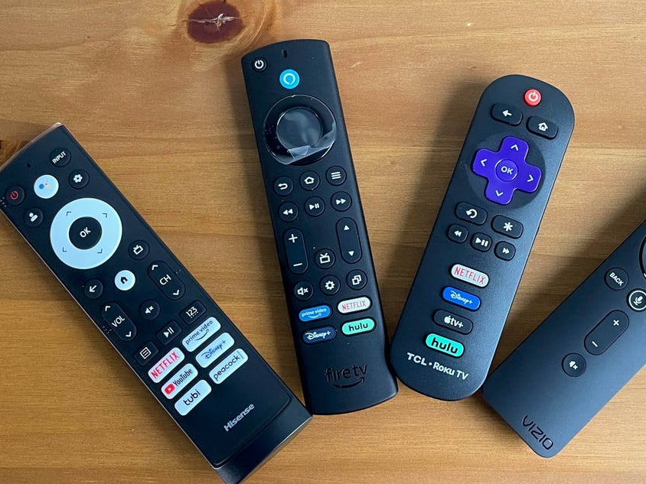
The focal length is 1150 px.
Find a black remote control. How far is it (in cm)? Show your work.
Position in the image: (318, 227)
Endpoints: (283, 42), (354, 409)
Size in the image = √((354 − 283)² + (409 − 42)²) = 374 px
Physical size ≈ 15.4 cm
Distance from the camera = focal length × physical size ÷ size in the image = 1150 × 15.4 ÷ 374 = 47.4 cm
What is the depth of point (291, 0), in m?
0.51
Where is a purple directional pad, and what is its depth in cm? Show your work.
Position in the image: (507, 170)
Endpoints: (478, 150), (536, 190)
Size in the image = √((536 − 478)² + (190 − 150)²) = 70 px
Physical size ≈ 2.9 cm
Distance from the camera = focal length × physical size ÷ size in the image = 1150 × 2.9 ÷ 70 = 47.6 cm
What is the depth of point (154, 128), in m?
0.50
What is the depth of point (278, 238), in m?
0.47
